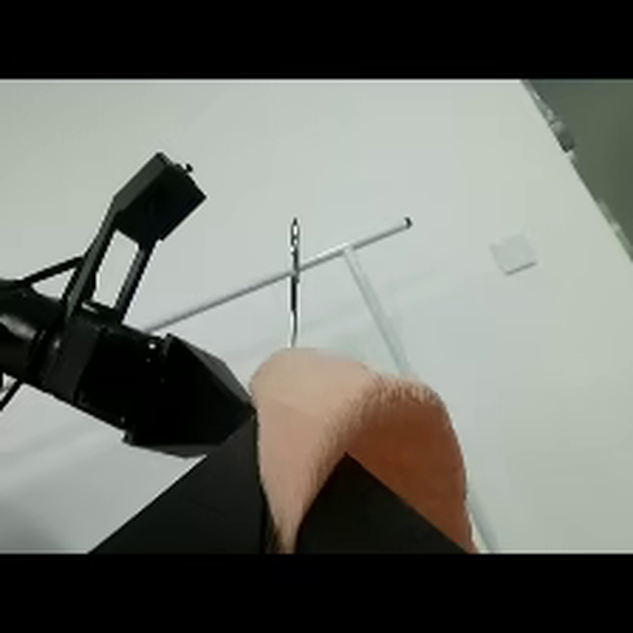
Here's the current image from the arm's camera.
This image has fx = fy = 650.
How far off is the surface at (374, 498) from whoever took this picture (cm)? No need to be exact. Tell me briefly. The distance between the lens and the surface at (374, 498) is 16 centimetres.
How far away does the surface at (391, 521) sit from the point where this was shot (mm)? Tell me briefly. In camera coordinates, the surface at (391, 521) has a depth of 151 millimetres.
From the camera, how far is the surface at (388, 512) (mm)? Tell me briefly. Relative to the camera, the surface at (388, 512) sits at a depth of 156 millimetres.
